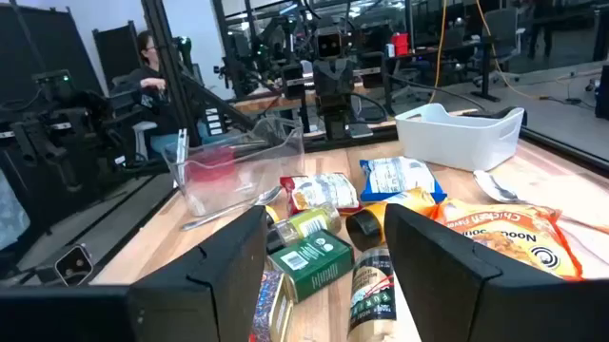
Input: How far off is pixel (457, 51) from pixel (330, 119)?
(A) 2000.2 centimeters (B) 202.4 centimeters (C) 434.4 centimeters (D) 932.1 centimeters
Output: (C) 434.4 centimeters
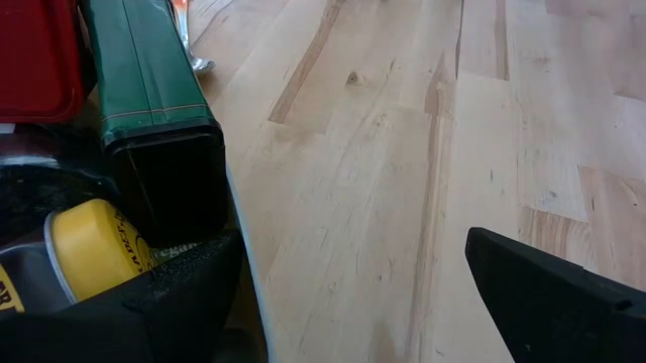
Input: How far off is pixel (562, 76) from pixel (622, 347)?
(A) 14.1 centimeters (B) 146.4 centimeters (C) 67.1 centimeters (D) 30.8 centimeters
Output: (D) 30.8 centimeters
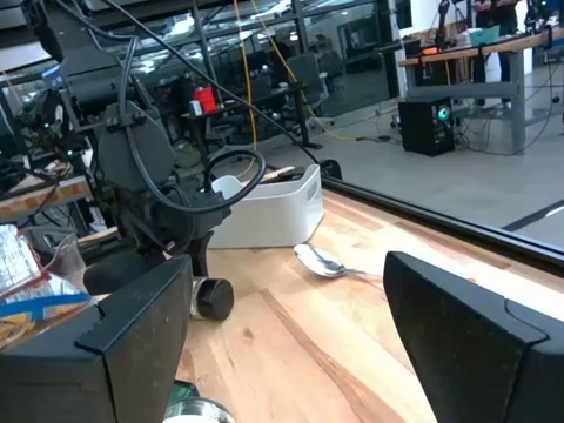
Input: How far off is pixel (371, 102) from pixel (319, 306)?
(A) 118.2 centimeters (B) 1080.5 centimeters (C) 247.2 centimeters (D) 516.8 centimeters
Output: (D) 516.8 centimeters
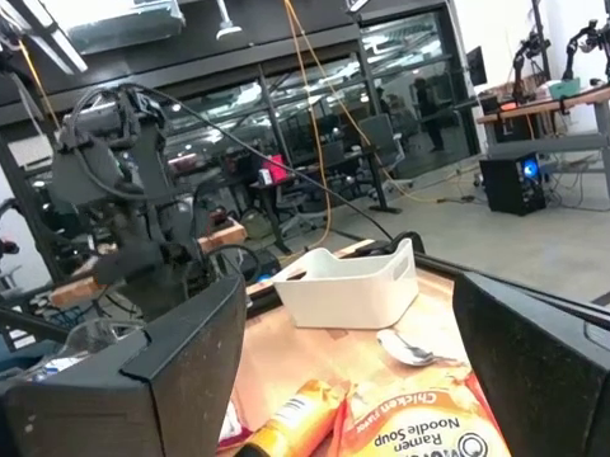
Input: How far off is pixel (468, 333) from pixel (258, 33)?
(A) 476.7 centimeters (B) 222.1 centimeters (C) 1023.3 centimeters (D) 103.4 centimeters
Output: (A) 476.7 centimeters
